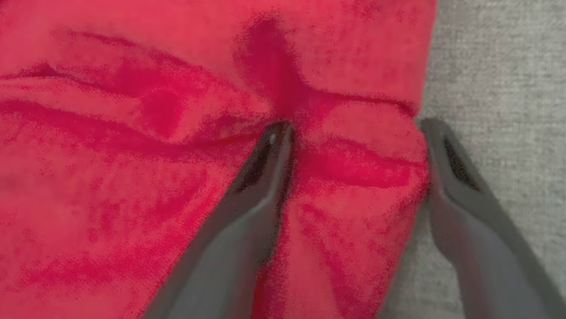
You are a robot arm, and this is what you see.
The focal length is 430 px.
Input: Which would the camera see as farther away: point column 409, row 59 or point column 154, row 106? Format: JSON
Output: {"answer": "point column 154, row 106"}
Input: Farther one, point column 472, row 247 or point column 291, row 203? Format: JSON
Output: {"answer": "point column 291, row 203"}
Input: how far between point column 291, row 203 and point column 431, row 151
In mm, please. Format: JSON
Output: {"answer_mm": 34}
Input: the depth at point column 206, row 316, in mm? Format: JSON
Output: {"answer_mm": 72}
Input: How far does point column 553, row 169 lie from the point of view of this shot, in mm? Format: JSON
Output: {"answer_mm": 85}
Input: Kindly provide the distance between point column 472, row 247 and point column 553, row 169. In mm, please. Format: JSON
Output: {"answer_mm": 30}
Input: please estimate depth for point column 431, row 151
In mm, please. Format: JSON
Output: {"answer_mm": 88}
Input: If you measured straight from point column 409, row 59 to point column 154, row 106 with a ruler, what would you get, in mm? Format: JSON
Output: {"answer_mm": 65}
